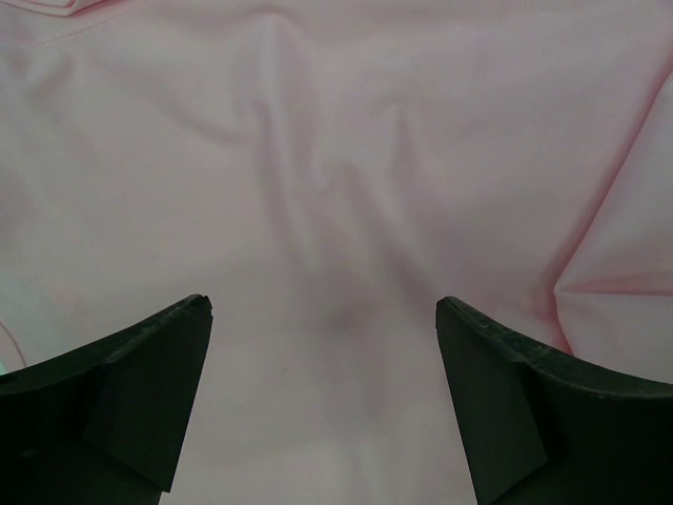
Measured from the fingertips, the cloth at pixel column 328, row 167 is 10.9 centimetres away.
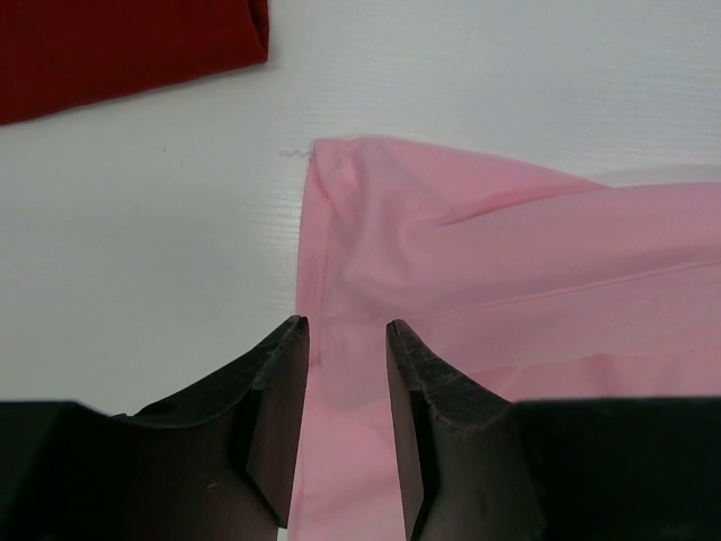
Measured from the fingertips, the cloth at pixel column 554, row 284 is 14.3 centimetres away.
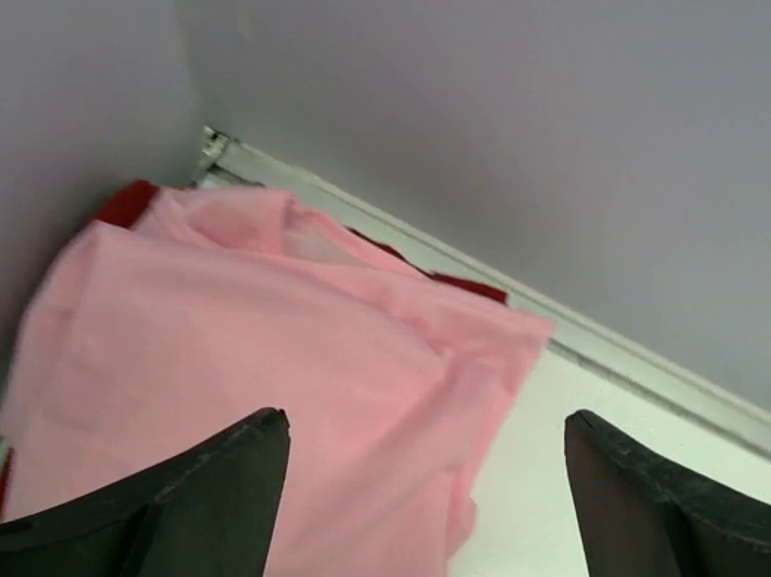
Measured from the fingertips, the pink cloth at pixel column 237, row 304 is 17.7 centimetres away.
